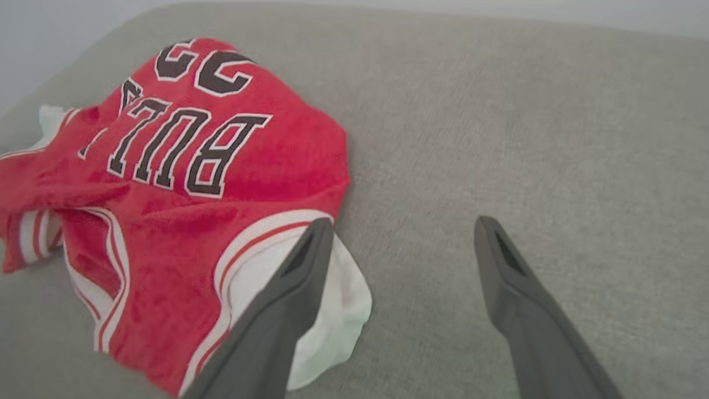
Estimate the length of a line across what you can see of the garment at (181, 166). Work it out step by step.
Real size ~ 19.7 cm
Edge pixels: (75, 289), (265, 69)
Apparent size = sqrt((265 - 75)**2 + (289 - 69)**2) = 291 px
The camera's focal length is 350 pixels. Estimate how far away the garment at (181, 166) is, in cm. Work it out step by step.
Depth = focal length * real size / apparent size = 350 * 19.7 / 291 = 23.7 cm
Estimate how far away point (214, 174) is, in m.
0.216
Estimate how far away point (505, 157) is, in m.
0.243
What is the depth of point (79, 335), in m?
0.230
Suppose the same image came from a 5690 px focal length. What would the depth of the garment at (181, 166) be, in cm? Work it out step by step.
Depth = focal length * real size / apparent size = 5690 * 19.7 / 291 = 385.2 cm
